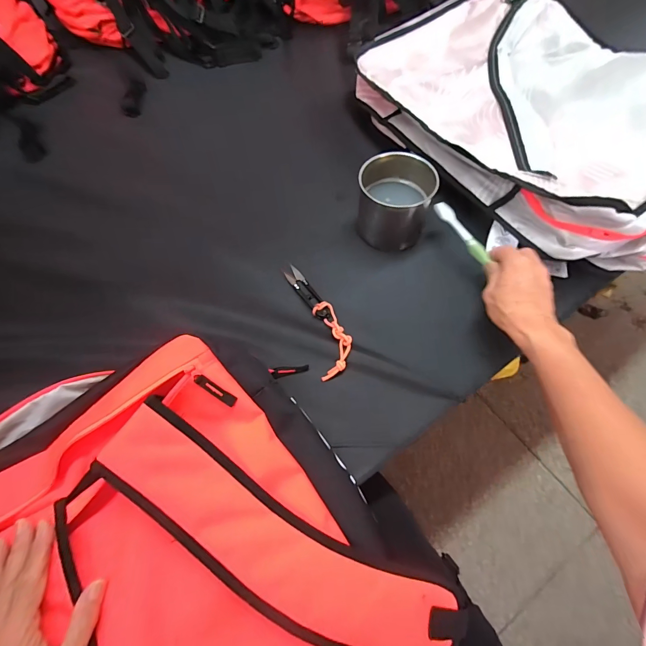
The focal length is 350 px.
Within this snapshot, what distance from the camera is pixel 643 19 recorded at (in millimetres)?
960

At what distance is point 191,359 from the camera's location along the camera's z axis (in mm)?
369

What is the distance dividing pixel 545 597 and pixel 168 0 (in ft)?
5.468

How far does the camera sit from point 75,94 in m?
0.699

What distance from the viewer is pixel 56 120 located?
2.187 feet

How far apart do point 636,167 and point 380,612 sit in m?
0.606

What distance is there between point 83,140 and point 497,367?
0.802 meters

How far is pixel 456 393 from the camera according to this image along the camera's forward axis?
0.425 m

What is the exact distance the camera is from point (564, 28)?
0.573 metres

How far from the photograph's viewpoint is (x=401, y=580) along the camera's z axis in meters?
0.327

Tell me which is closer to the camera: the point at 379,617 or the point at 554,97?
the point at 379,617

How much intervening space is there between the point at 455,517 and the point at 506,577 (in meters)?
0.181

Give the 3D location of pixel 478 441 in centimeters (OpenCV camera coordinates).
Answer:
(48.9, 37.2, 110.6)

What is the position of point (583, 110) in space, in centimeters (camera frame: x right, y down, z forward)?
(38.3, -31.2, 51.8)

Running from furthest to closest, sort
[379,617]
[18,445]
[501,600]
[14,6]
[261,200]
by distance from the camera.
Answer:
[501,600] > [14,6] > [261,200] > [18,445] > [379,617]

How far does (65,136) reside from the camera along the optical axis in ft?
2.138

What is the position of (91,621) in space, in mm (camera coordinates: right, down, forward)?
(-200, 259, 305)

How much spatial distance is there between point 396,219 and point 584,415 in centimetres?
31.2

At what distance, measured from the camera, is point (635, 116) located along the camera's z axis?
0.490 meters

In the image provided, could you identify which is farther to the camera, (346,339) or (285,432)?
(346,339)

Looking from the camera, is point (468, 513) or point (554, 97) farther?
point (468, 513)

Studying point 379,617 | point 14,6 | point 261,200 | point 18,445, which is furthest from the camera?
point 14,6

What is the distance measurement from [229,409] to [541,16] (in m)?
0.788
